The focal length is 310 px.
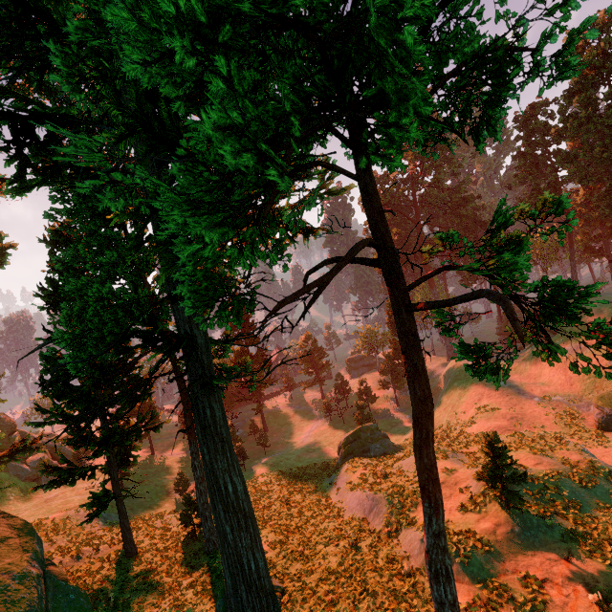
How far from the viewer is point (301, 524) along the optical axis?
67.9 ft

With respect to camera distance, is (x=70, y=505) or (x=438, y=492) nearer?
(x=438, y=492)

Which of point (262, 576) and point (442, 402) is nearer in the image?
point (262, 576)

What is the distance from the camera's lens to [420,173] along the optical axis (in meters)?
54.8

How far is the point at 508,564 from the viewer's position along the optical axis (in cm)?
1194

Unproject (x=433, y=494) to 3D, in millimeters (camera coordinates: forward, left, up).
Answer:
(6234, -2601, -3848)

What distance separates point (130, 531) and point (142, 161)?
26297 mm

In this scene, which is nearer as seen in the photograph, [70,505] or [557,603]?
[557,603]

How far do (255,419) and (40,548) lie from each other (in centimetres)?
4217

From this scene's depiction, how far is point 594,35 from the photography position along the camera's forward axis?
494 centimetres

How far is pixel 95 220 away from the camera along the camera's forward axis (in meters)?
18.6

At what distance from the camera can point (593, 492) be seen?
628 inches

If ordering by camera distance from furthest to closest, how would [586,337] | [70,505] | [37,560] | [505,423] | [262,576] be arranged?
[70,505] → [505,423] → [37,560] → [262,576] → [586,337]

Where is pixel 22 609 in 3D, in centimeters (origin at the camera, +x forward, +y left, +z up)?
(1416, 1312, -1405)

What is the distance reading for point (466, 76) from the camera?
536 cm

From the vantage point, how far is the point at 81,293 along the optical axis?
18.0 metres

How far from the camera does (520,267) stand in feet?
16.3

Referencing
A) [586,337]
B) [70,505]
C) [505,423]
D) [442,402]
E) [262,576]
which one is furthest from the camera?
[442,402]

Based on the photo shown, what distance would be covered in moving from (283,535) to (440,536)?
1724 cm

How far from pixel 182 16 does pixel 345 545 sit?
20.5m

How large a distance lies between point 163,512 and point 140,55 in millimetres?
38536

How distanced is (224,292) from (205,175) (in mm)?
1891

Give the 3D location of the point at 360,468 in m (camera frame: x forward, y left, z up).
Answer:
(23.75, -4.27, -12.58)
